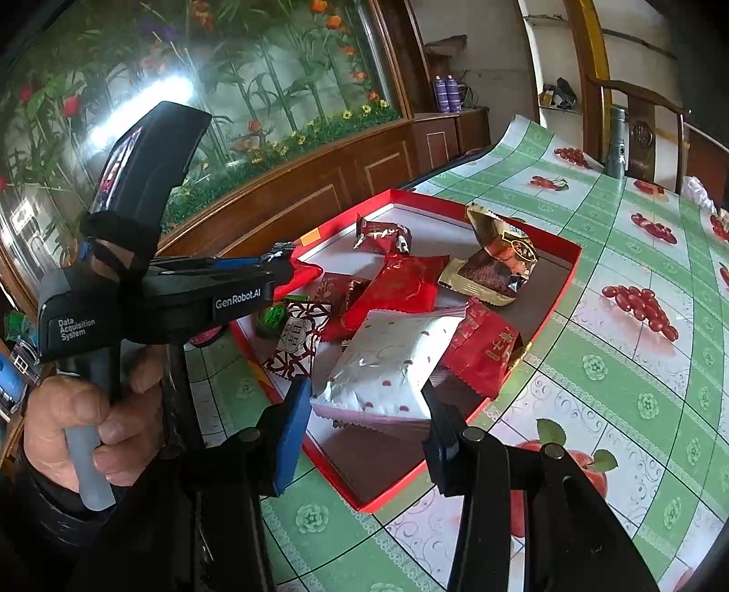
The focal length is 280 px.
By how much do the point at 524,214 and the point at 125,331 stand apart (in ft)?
1.276

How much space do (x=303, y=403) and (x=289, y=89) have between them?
1188 millimetres

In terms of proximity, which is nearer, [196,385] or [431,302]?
[431,302]

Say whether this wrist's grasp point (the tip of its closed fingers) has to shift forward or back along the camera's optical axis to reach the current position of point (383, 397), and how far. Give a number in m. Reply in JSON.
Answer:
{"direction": "back", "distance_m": 0.029}

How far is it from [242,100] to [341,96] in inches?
17.78

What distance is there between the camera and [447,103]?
3.738 ft

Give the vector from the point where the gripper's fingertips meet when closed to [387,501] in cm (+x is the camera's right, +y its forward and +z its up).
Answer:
(1.4, 0.3, -7.3)

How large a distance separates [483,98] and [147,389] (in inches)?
74.66

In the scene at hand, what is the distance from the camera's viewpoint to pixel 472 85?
3.910ft

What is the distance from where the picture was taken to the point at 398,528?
119 mm

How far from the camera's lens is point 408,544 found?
0.111m

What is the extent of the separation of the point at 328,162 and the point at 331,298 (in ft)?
3.127

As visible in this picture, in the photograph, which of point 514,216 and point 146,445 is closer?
point 146,445

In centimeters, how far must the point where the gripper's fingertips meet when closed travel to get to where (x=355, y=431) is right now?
5.6

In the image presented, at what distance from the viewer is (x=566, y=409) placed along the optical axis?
0.136 meters

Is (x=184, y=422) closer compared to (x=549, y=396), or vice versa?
(x=549, y=396)

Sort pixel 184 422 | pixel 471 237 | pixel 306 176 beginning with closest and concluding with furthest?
pixel 184 422, pixel 471 237, pixel 306 176

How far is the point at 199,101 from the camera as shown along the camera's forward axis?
65.3 cm

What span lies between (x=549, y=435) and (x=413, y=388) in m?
0.111

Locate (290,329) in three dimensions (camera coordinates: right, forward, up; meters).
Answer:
(-0.054, 0.209, -0.016)

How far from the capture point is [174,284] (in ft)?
0.301

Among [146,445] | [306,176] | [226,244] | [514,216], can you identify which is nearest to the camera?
[146,445]

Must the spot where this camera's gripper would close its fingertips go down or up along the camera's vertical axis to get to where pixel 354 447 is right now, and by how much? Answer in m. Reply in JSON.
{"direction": "down", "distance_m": 0.049}

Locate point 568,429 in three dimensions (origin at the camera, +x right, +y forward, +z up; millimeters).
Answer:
(128, 126, -75)

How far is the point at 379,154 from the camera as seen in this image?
3.717 ft

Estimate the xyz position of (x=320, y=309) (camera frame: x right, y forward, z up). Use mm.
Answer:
(-32, 223, -1)

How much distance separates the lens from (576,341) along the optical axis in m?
0.166
